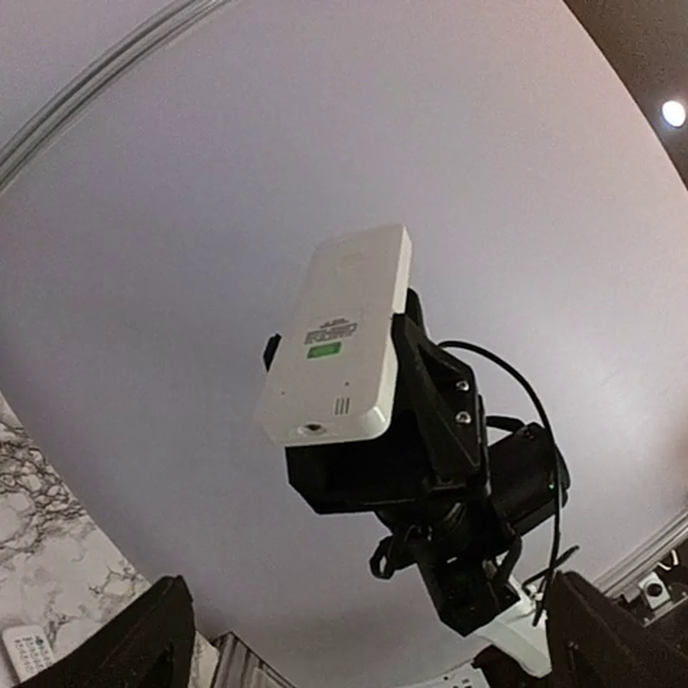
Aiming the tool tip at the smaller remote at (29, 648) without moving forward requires 30.8 centimetres to the left and 28.7 centimetres down.
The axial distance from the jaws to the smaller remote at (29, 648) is 11.2 centimetres.
